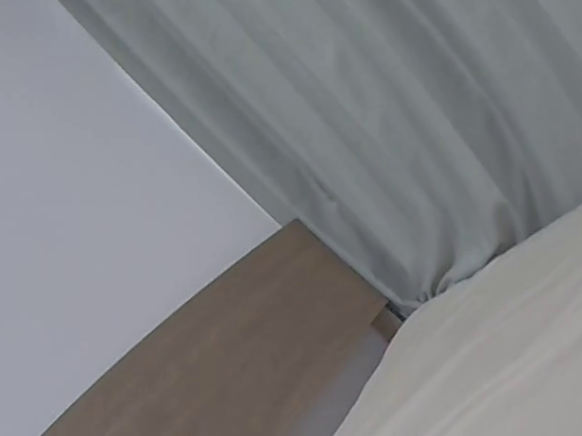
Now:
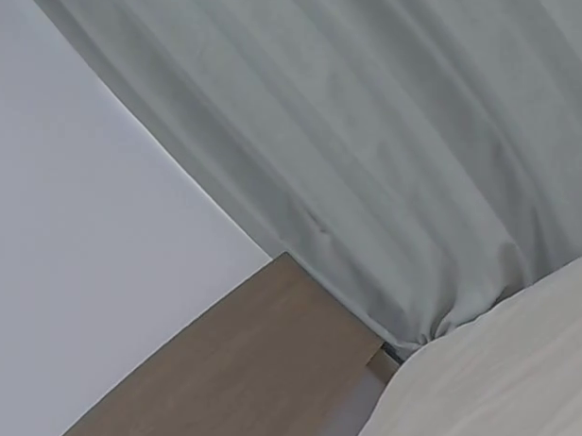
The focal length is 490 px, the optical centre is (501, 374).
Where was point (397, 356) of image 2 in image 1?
[400, 313]
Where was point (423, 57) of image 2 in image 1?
[422, 36]
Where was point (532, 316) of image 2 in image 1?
[524, 264]
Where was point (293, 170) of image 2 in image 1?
[302, 142]
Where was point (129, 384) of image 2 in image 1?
[157, 336]
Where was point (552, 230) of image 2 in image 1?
[541, 190]
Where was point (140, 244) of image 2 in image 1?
[160, 213]
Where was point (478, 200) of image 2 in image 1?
[473, 164]
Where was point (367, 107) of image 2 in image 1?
[371, 82]
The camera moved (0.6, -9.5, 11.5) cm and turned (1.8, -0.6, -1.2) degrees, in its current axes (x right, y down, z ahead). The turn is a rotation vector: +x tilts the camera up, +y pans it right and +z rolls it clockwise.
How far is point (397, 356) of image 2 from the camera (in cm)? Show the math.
In image 1: (400, 313)
Lens distortion: small
With the camera's turn undone = (400, 313) rotated by (-1.8, 0.6, 1.2) degrees = (407, 327)
Parallax in y = 327 − 356 = -29 px
Pixels from centre = 327 − 374 = -47 px
Depth = (focal length × move down − pixels from centre × move ahead) ÷ parallax = (490 × (-9.5) − (-47) × 11.5) ÷ (-29) = (-4655 − (-540.5)) ÷ (-29) = -4114.5 ÷ (-29) = 141.9 cm
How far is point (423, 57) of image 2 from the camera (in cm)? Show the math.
In image 1: (422, 36)
Lens distortion: too large to triangulate
Depth by eye ≈ 93.2 cm
